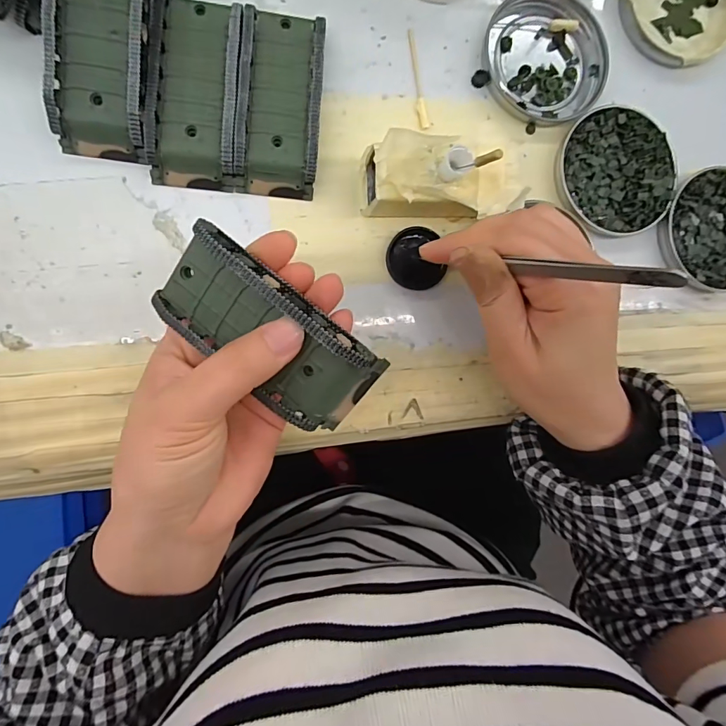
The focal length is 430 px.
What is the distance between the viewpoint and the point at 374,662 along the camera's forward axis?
0.653 feet

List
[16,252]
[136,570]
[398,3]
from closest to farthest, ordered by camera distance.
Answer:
[136,570]
[16,252]
[398,3]

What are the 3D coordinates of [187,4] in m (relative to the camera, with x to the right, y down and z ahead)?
(-0.093, -0.189, 0.209)

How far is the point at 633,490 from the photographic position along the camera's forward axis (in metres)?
0.221

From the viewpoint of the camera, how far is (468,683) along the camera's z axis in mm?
194

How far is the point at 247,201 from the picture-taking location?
233 mm

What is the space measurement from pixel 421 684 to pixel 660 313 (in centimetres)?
25.6

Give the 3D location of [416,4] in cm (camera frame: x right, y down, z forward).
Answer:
(3.1, -21.6, 24.4)

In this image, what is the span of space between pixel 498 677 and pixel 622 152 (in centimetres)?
29.6

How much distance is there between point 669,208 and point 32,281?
37.4 centimetres

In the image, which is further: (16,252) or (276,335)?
(16,252)

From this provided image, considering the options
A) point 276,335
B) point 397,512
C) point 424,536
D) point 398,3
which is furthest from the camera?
point 397,512

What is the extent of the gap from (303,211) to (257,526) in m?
0.290

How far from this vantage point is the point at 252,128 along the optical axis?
218mm

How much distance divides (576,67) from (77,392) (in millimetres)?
350

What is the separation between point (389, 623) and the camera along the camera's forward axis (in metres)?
0.217

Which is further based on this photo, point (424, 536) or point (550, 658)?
point (424, 536)

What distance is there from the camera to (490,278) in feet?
0.635

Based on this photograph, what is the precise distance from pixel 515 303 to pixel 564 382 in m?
0.043

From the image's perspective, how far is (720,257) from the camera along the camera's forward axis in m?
0.286

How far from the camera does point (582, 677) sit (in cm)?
19.7

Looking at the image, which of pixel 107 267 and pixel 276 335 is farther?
pixel 107 267

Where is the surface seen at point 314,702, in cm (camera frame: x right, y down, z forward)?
(-2.0, 13.4, 18.3)
